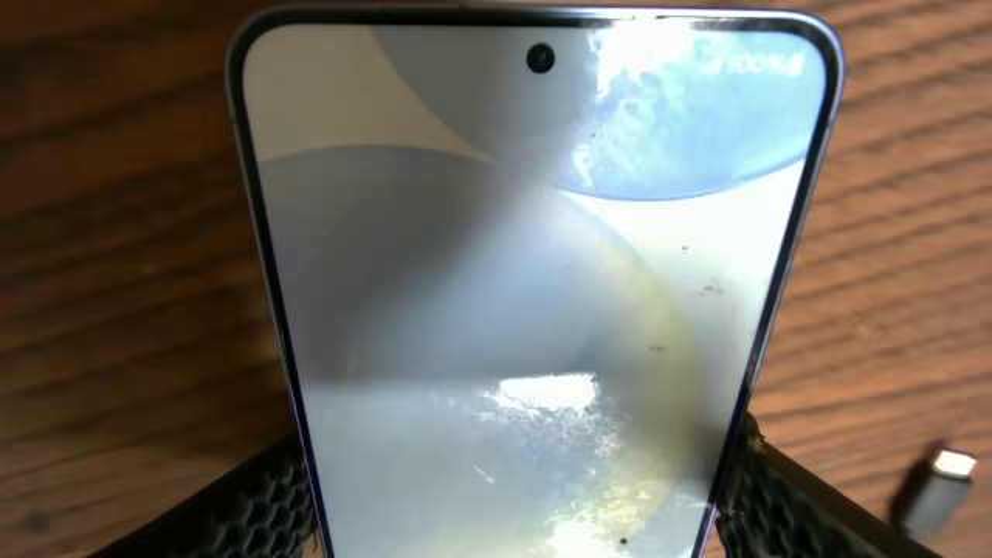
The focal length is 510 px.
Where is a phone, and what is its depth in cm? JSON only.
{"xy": [532, 169], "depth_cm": 6.5}
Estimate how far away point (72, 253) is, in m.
0.071
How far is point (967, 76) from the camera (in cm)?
8.8
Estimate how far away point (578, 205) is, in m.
0.067
